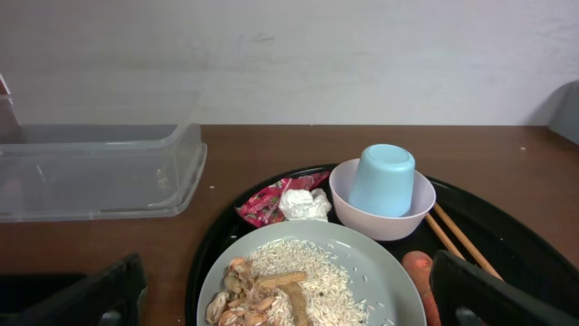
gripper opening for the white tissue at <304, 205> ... 3.6cm.
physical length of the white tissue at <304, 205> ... 6.1cm.
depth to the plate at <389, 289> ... 27.4cm.
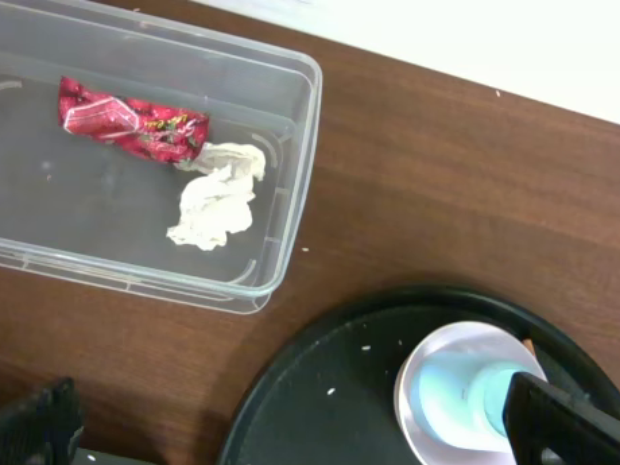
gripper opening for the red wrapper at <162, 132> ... 4.5cm.
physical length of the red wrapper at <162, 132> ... 13.4cm.
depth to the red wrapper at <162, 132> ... 38.1cm.
